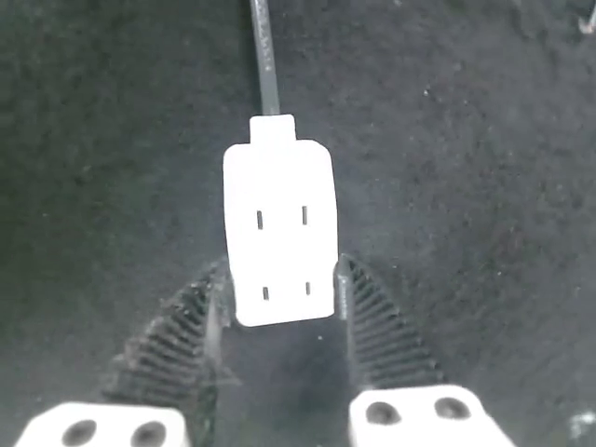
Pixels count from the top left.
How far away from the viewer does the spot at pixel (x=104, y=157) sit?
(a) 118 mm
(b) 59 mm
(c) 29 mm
(a)
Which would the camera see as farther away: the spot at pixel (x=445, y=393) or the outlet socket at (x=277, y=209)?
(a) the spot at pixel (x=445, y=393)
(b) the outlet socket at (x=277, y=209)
(b)
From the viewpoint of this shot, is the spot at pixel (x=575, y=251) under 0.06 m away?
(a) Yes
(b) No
(b)
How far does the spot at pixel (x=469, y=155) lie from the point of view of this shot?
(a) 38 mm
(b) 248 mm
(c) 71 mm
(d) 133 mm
(d)
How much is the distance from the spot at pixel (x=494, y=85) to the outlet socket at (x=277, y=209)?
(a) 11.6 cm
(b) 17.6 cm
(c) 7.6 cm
(c)
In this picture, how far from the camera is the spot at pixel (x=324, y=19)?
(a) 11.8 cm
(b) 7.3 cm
(a)
